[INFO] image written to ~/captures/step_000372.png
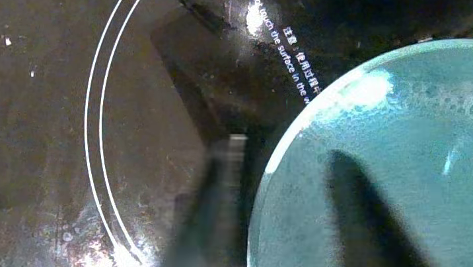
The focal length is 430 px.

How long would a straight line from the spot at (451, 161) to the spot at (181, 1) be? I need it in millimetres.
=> 128 millimetres
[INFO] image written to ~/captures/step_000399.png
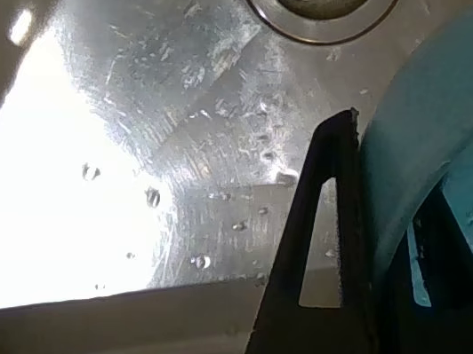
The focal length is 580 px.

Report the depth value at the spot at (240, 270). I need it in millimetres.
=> 403 millimetres
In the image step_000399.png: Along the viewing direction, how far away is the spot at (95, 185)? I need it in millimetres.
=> 374 millimetres
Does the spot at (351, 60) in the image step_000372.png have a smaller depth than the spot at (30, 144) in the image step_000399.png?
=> yes
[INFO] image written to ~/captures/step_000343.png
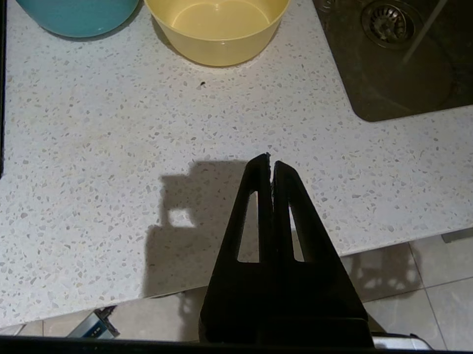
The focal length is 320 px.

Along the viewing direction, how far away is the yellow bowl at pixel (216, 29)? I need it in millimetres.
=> 289 millimetres
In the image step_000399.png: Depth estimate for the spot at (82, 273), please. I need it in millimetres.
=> 387 millimetres
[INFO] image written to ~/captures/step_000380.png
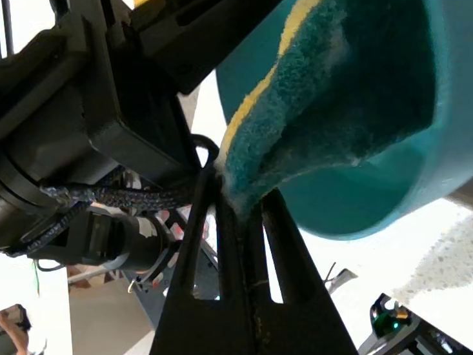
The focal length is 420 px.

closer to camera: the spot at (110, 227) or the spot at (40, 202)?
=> the spot at (40, 202)
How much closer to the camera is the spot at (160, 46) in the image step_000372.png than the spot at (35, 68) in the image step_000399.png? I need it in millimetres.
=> 163 millimetres
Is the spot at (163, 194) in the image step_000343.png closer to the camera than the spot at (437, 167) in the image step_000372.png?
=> no
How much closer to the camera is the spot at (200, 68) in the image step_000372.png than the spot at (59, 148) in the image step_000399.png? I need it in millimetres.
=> 176 millimetres
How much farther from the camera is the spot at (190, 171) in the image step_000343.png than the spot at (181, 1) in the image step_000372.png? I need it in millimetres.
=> 52 millimetres
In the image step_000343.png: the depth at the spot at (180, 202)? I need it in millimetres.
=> 234 millimetres
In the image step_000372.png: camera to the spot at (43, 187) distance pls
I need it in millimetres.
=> 185 millimetres
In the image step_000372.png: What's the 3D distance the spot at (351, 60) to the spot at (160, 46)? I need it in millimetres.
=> 82 millimetres
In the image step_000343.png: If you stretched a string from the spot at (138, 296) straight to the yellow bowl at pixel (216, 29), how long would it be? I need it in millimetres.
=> 231 millimetres
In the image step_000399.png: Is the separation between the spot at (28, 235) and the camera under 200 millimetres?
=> no
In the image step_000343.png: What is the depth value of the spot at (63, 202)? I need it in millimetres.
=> 233 millimetres
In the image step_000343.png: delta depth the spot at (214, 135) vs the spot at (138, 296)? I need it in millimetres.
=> 37 millimetres
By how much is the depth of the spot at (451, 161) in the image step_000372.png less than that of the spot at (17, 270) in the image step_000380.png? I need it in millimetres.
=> 1319 millimetres
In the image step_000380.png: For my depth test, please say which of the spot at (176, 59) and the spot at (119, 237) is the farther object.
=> the spot at (119, 237)
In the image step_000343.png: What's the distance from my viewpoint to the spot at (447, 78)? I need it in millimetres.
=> 279 millimetres
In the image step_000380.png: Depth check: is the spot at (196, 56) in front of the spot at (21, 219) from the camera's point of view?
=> yes
